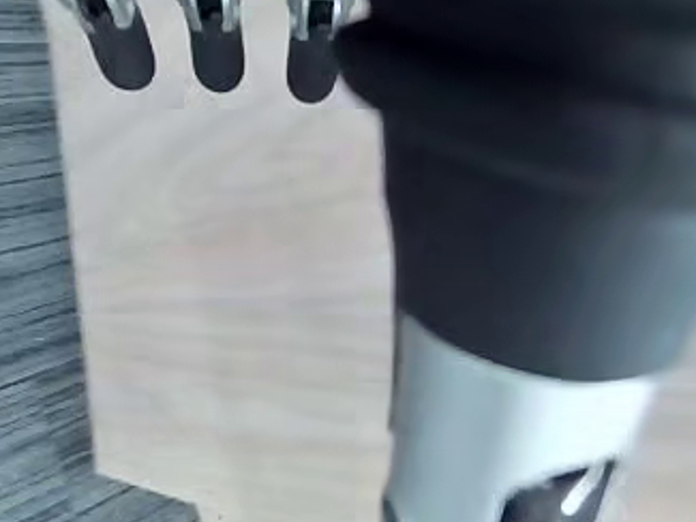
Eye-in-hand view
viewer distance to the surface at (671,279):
5.2 centimeters
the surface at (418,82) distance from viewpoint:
5.2 centimeters
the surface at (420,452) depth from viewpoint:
6.5 centimeters
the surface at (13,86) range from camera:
58.3 centimeters
